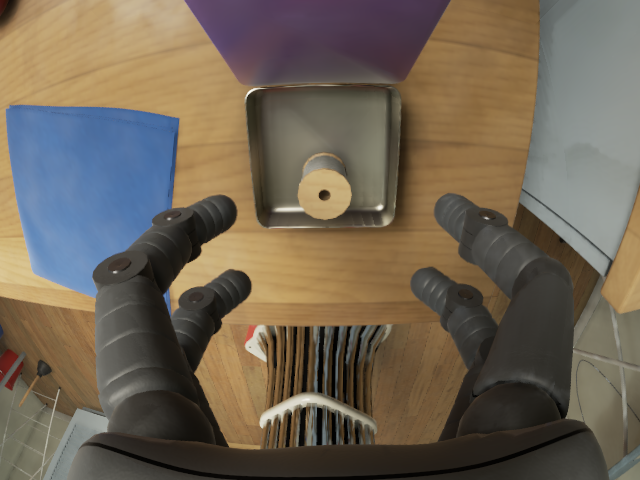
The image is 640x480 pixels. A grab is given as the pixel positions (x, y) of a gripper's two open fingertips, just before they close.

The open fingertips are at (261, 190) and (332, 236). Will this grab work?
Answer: No

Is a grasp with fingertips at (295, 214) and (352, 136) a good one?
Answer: Yes

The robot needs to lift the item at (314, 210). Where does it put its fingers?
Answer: [[285, 178], [365, 178]]

